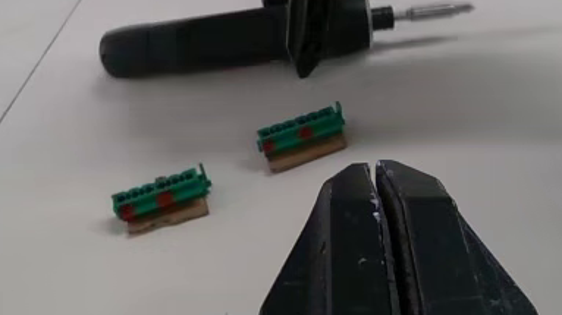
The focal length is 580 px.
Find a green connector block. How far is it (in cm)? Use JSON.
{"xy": [325, 122], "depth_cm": 31.2}
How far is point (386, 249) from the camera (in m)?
0.070
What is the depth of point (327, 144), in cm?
31.8
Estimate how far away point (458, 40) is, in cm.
38.1
